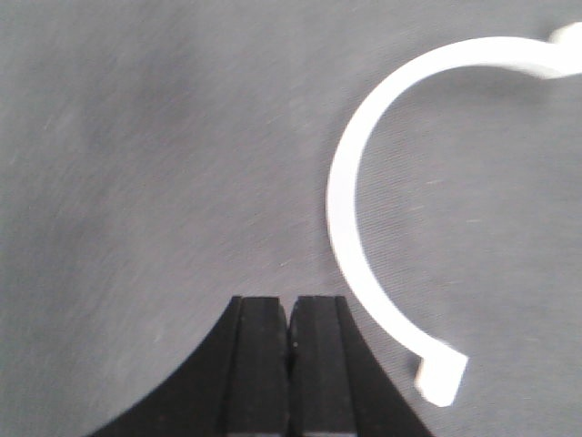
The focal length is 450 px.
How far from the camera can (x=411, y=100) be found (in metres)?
0.234

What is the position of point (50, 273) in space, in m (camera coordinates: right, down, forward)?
(-0.124, 0.041, 0.246)

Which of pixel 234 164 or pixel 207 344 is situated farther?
pixel 234 164

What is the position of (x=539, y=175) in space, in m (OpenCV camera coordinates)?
(0.134, -0.012, 0.232)

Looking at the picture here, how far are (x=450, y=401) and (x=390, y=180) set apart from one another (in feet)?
0.374

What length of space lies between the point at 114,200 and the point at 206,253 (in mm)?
58

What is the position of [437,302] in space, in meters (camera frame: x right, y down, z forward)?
(0.083, 0.054, 0.234)

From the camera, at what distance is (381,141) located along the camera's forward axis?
235mm

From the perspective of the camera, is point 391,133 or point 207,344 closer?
point 207,344

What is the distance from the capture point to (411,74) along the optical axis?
22.4 cm

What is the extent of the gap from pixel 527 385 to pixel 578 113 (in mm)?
142

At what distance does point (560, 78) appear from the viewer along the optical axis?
0.757 ft

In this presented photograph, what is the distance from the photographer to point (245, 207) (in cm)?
24.1

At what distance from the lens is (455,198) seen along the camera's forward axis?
0.234 meters

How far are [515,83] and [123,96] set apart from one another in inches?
8.06

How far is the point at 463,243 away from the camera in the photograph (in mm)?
234

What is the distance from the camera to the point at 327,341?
3.45 inches

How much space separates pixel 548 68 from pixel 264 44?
0.474ft

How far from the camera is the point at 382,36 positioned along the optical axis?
23.3cm

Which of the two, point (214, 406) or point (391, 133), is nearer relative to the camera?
point (214, 406)

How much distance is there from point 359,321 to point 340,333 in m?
0.156
